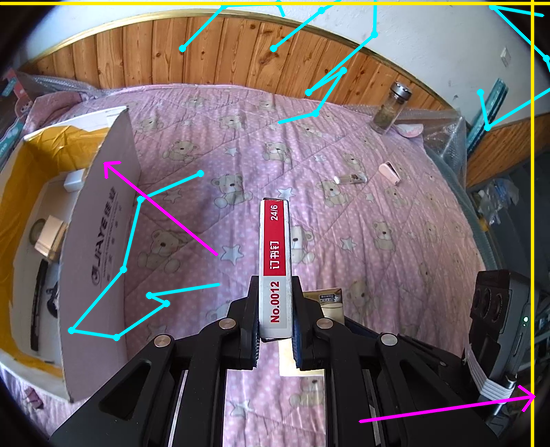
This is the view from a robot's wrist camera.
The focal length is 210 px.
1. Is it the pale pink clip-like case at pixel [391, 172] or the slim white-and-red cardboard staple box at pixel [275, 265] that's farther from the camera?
The pale pink clip-like case is more distant.
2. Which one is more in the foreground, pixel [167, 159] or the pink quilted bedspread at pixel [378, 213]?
Pixel [167, 159].
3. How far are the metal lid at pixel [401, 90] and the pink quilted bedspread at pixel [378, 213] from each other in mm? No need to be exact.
I get 423mm.
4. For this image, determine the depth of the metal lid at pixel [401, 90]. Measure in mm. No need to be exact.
It's 439mm away.
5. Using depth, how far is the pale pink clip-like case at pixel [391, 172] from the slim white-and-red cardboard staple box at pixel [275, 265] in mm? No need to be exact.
Somewhere around 455mm.
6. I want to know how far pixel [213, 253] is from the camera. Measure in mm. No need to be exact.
253mm or so.
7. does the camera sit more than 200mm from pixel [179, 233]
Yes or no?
Yes.
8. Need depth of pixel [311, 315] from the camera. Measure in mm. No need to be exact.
That's 86mm.
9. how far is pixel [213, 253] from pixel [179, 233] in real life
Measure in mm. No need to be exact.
52mm or so.
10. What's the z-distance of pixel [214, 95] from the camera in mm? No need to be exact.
Maybe 444mm.
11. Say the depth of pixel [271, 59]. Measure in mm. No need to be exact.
It's 438mm away.
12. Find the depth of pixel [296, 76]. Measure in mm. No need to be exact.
493mm.
